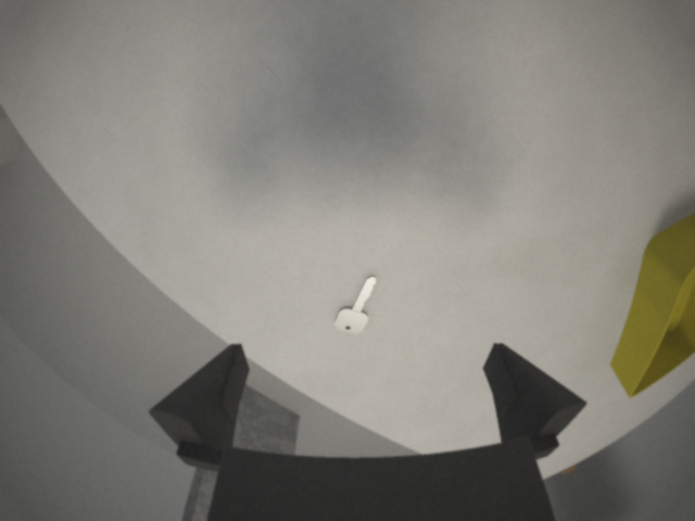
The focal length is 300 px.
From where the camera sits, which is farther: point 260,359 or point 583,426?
point 583,426

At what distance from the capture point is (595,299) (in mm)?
199

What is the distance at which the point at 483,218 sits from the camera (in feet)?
0.546

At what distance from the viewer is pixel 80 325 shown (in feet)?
5.409

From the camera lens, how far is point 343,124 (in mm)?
141

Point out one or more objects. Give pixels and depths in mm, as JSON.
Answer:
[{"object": "bin", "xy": [658, 310], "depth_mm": 159}, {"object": "key", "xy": [355, 312], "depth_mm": 202}]

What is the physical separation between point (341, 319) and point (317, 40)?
0.174m

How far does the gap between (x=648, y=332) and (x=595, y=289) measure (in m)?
0.091

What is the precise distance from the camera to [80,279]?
1.399 meters

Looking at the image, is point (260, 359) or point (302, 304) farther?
point (260, 359)

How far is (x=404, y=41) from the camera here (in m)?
0.117

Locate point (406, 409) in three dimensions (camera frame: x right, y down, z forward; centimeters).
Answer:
(6.1, 15.5, 27.9)

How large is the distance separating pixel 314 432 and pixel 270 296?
240.3 cm

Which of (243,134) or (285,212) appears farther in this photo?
(285,212)

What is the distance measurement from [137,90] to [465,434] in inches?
18.53

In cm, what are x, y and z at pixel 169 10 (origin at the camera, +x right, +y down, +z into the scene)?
(-9.8, -13.8, 10.2)

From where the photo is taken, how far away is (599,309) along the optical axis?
0.206 meters

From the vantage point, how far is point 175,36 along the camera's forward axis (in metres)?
0.111
